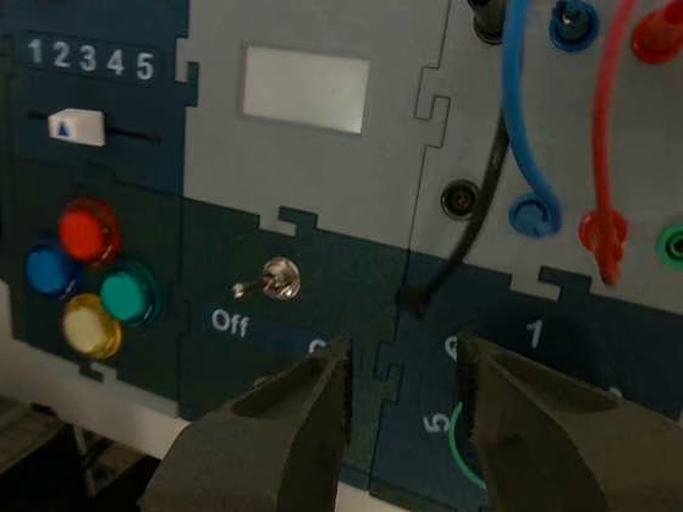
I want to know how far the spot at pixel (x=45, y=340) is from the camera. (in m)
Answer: approx. 0.275m
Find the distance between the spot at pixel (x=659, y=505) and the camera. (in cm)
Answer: approx. 6.6cm
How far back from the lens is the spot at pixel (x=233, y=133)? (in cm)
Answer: approx. 20.3cm
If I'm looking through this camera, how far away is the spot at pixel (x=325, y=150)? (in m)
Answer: approx. 0.189m
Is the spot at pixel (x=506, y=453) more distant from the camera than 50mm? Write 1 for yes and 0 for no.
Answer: 1
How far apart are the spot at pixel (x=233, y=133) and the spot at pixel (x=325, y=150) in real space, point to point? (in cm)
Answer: approx. 3.9cm
